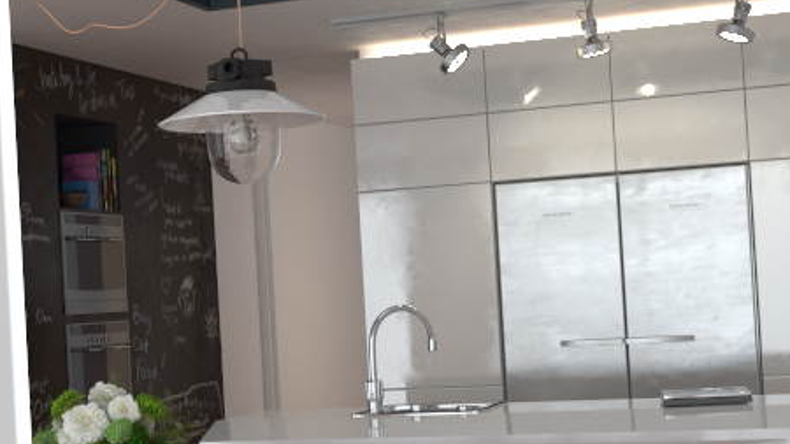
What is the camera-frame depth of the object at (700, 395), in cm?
546.7
